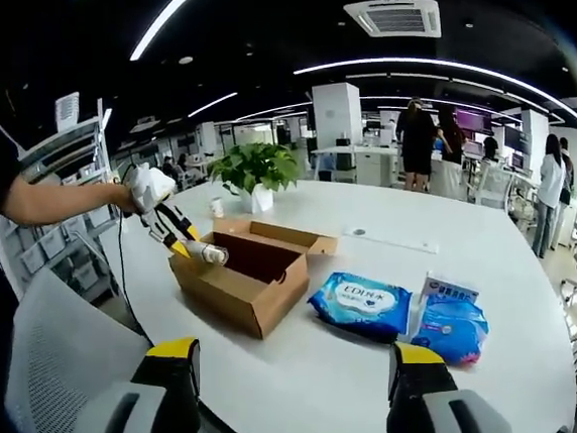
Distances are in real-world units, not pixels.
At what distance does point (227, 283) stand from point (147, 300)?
0.236 metres

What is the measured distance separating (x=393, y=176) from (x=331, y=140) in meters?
2.414

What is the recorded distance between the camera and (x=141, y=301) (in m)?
0.437

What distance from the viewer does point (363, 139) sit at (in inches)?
200.23

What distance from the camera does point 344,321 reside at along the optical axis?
30.1cm

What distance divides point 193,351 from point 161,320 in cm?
41.0

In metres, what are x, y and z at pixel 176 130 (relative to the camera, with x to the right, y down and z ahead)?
(-3.482, -2.785, 5.627)

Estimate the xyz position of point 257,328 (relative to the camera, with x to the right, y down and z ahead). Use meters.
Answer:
(-0.051, 0.179, 0.308)

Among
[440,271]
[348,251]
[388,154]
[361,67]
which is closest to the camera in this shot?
[440,271]

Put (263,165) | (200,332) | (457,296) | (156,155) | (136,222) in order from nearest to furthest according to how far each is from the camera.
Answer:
(457,296) → (200,332) → (263,165) → (136,222) → (156,155)

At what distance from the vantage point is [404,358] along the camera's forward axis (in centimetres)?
7.2

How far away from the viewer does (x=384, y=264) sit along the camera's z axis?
473 millimetres

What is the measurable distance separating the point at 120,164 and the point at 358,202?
661.8 centimetres

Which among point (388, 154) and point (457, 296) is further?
point (388, 154)

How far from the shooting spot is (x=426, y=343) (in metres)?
0.229

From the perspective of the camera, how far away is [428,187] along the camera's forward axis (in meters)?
2.548

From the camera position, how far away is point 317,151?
3.944 m

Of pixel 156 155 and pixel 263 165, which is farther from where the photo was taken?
pixel 156 155

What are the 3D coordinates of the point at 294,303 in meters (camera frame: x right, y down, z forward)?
(0.010, 0.167, 0.388)

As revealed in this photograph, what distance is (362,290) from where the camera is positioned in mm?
352

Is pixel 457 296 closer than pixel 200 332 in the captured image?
Yes

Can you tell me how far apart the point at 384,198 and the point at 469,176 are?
2.858m

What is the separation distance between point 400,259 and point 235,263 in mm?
432
